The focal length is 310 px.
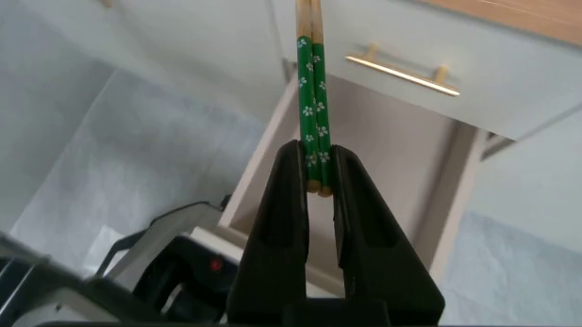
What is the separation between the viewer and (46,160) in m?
1.155

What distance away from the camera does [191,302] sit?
0.842m

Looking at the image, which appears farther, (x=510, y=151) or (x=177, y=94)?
(x=177, y=94)

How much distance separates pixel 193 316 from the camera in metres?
0.835

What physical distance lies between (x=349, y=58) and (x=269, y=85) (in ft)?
0.939

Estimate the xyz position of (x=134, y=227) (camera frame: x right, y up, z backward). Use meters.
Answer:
(-0.564, -0.231, -1.120)

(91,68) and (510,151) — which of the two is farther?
(91,68)

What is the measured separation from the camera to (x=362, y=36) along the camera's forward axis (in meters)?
0.415

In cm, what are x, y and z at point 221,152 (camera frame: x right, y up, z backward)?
(-25.5, 4.2, -113.6)

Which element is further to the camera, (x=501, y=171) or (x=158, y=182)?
(x=158, y=182)

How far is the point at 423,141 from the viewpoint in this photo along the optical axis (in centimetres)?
67.6

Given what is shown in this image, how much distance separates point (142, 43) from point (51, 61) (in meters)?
0.481

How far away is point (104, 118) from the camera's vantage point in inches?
48.19

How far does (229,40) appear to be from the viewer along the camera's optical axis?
0.578 metres

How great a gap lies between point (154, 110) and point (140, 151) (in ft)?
0.546

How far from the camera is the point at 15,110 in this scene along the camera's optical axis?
3.221ft

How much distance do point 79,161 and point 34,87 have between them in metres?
0.313
